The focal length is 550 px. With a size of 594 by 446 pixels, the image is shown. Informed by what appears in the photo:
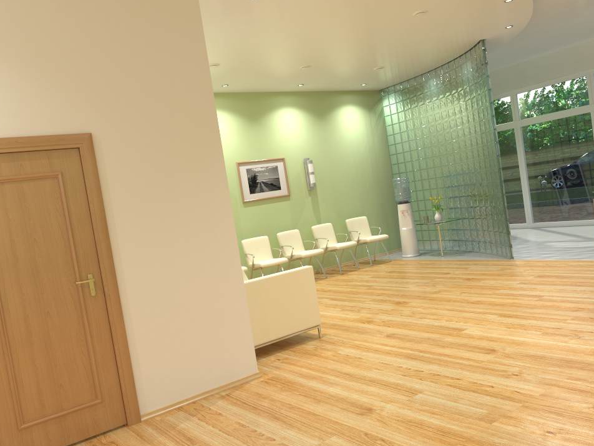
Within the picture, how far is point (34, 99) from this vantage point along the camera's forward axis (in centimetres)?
374

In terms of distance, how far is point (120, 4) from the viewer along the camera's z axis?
13.5 ft

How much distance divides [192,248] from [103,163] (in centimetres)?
93

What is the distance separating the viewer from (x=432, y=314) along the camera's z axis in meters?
5.86

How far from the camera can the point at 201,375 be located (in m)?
4.35

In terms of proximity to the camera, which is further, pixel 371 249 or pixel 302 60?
pixel 371 249

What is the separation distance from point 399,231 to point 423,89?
9.61 feet

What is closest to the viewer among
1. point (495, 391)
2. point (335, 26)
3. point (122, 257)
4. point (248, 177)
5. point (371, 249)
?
point (495, 391)

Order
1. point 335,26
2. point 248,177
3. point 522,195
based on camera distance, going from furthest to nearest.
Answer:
point 522,195
point 248,177
point 335,26

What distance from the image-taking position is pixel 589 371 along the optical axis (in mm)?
3681

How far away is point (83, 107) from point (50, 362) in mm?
1776

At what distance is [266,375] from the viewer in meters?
4.68

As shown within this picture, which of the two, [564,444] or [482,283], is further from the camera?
[482,283]

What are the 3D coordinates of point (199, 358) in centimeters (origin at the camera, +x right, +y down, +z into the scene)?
(-76, 107, 435)

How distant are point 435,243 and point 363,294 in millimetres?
3767

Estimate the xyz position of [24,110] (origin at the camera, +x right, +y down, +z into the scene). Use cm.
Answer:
(-182, -75, 370)

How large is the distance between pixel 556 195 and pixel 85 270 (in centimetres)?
1029

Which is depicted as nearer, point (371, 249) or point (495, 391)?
point (495, 391)

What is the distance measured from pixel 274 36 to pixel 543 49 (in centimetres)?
649

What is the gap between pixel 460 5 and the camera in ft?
21.2

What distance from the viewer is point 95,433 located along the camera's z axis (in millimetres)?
3871

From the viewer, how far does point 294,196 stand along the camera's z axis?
1002 centimetres

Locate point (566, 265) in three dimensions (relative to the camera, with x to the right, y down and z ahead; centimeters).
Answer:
(358, 57, 734)
